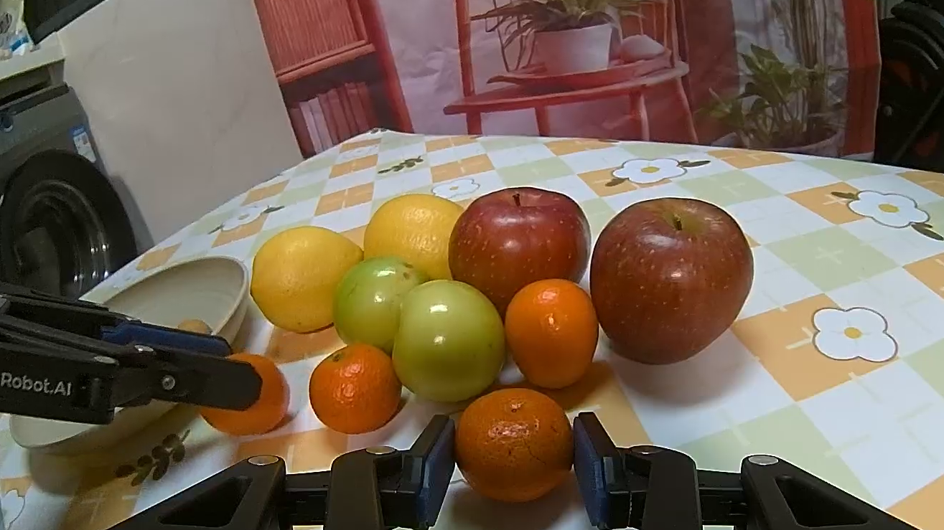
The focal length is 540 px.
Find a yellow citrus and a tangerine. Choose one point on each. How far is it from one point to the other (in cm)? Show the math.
Yellow citrus: at (301, 267), depth ≈ 25.7 cm
Tangerine: at (512, 434), depth ≈ 13.4 cm
Offset across the image ≈ 11.9 cm
Depth offset = 25.7 - 13.4 = 12.3 cm
Distance = sqrt(offset across the image^2 + depth offset^2) = sqrt(11.9^2 + 12.3^2) = 17.1 cm
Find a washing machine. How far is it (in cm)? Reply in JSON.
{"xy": [73, 218], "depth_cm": 96.5}
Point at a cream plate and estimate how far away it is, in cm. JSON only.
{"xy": [205, 289], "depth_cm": 33.8}
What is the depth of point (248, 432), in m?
0.209
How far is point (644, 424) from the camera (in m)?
0.184
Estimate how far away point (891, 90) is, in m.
0.972
